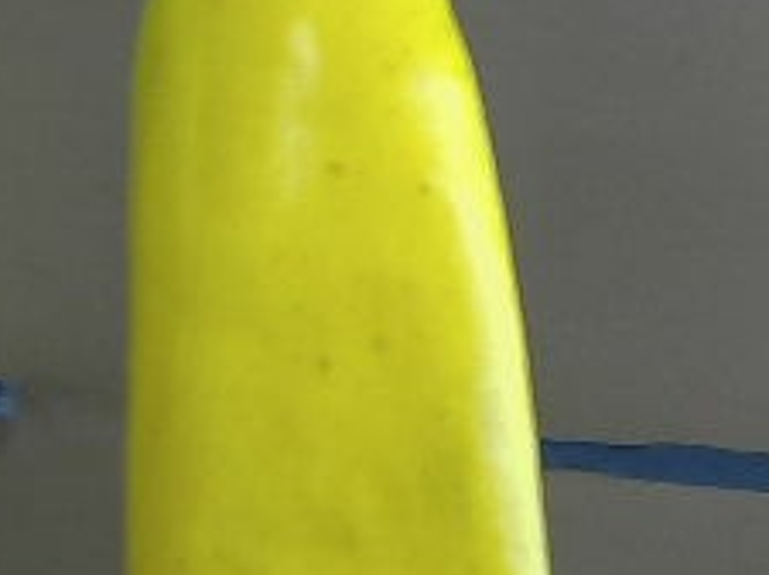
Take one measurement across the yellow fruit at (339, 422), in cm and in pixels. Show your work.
True span: about 3.5 cm
Edge pixels: (131, 422), (531, 422)
Span in pixels = 531 - 131 = 400 px
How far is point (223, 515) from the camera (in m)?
0.133
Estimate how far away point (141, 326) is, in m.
0.145
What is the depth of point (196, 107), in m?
0.144
